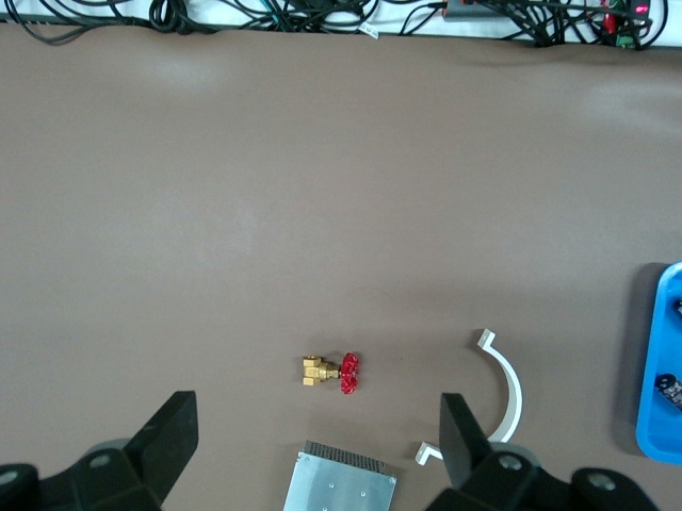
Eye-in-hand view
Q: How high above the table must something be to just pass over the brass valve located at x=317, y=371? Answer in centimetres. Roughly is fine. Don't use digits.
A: Three centimetres.
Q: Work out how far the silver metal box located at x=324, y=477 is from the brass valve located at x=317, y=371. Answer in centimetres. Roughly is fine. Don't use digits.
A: Thirteen centimetres.
